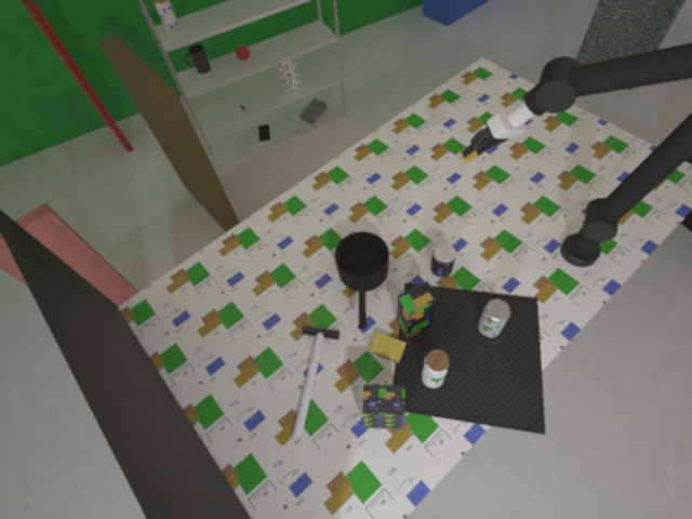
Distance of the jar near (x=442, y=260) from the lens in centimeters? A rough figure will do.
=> 129
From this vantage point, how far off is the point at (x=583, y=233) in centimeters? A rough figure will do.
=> 123
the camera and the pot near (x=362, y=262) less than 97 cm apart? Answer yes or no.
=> No.
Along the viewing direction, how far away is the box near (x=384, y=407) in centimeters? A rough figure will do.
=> 101
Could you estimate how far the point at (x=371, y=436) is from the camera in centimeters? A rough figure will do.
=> 114
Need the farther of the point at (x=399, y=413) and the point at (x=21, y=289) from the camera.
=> point at (x=21, y=289)
